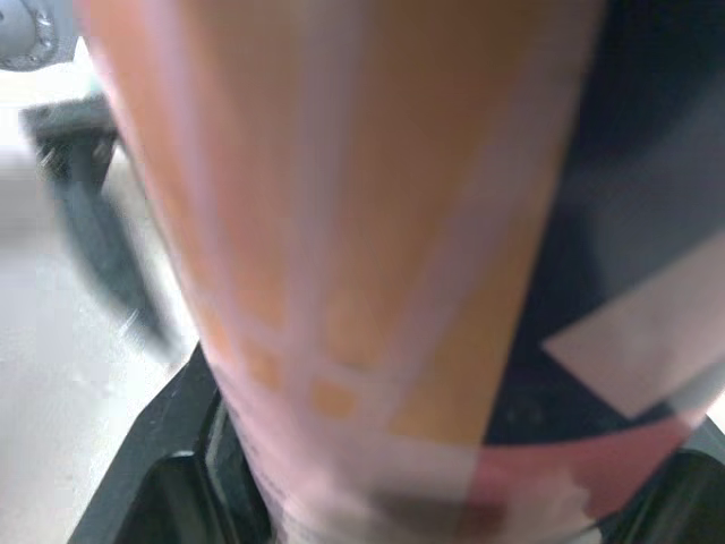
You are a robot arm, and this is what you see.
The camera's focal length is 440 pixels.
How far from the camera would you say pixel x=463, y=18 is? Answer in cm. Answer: It's about 3.2 centimetres away.
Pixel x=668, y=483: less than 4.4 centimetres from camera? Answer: Nope.
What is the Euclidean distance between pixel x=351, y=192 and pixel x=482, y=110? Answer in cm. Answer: They're about 1.3 centimetres apart.
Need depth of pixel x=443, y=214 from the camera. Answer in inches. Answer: 1.6 inches or so.
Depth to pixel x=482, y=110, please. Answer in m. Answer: The camera is 0.037 metres from pixel x=482, y=110.
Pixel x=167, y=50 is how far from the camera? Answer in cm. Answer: It's about 4.2 centimetres away.
